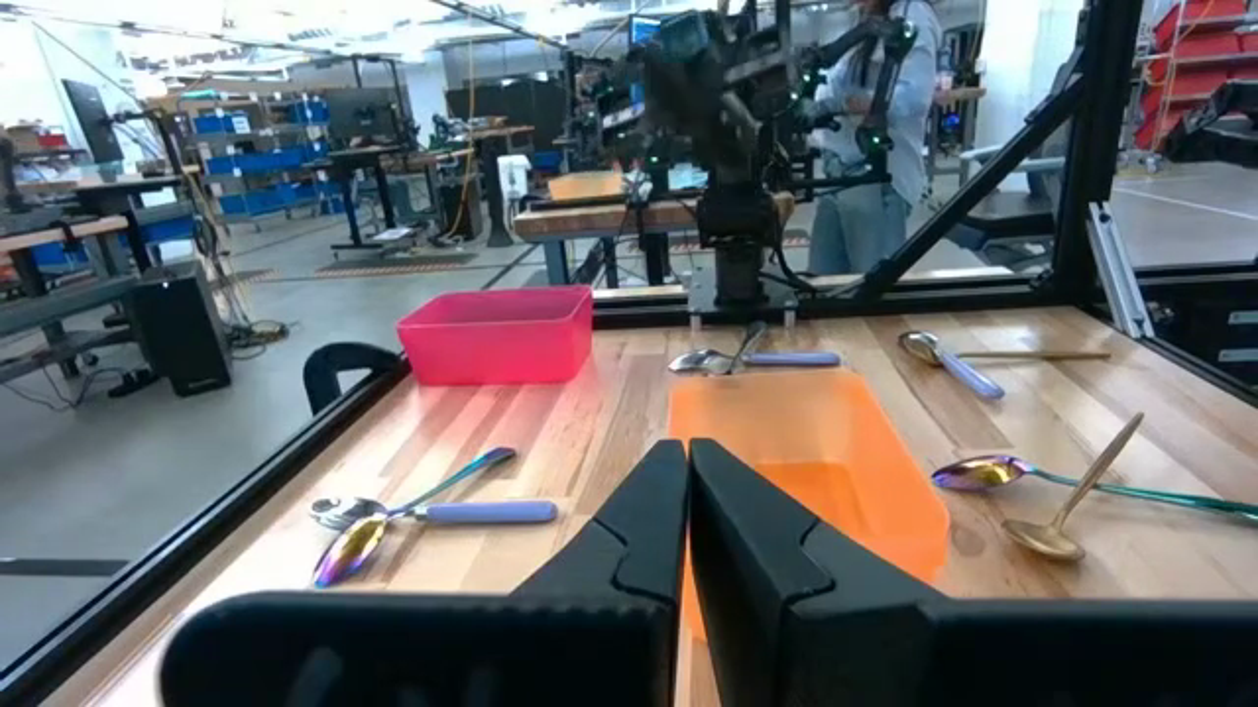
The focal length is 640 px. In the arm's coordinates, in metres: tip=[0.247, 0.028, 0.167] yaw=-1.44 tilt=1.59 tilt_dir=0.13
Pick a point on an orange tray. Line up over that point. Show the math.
Orange tray: at (797, 462)
Going straight down, the gripper lands: below the image
Offset right in the image ≈ 0.085 m
Offset up in the image ≈ 0.307 m
Image right, in the arm's axes = (cos(yaw), sin(yaw)) = (cos(-1.44), sin(-1.44)) = (0.130, -0.991)
Image up, in the arm's axes = (-sin(yaw), cos(yaw)) = (0.991, 0.130)
Move = offset right × image right + offset up × image up = 0.085 × (0.130, -0.991) + 0.307 × (0.991, 0.130) = (0.315, -0.044) m
Target = tip + move = (0.247, 0.028) + (0.315, -0.044) = (0.562, -0.016) m
Length of the move = √(0.315² + (-0.044)²) = 0.318 m
Lined up to begin with (within 0.02 m)? 0.318 ≥ 0.02, so no
